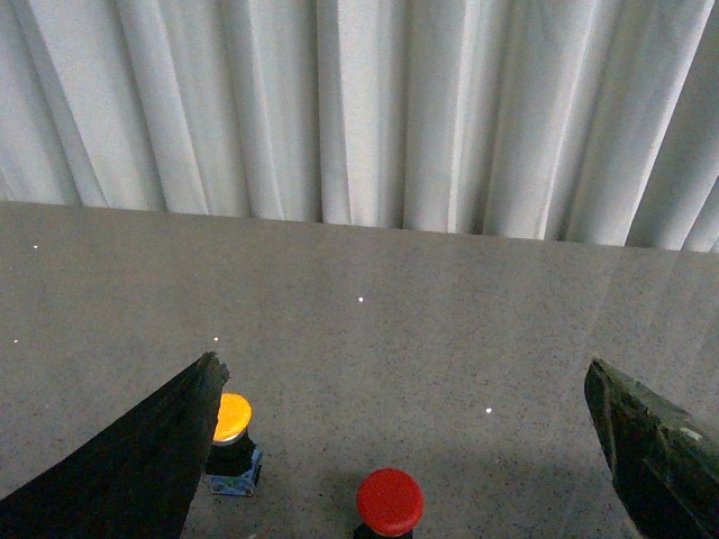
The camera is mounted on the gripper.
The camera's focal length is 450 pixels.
camera distance: the red mushroom button at pixel (390, 499) less than the speckled grey table at pixel (449, 326)? (Y/N) -> Y.
camera distance: the spot at pixel (575, 305) less than the yellow button at pixel (233, 419)? (Y/N) -> N.
camera distance: the spot at pixel (335, 87) less than the spot at pixel (217, 496)? (Y/N) -> N.
camera distance: the spot at pixel (500, 411) less than the spot at pixel (528, 348)? (Y/N) -> Y.
camera distance: the spot at pixel (657, 308) less than the spot at pixel (616, 362)? (Y/N) -> N.
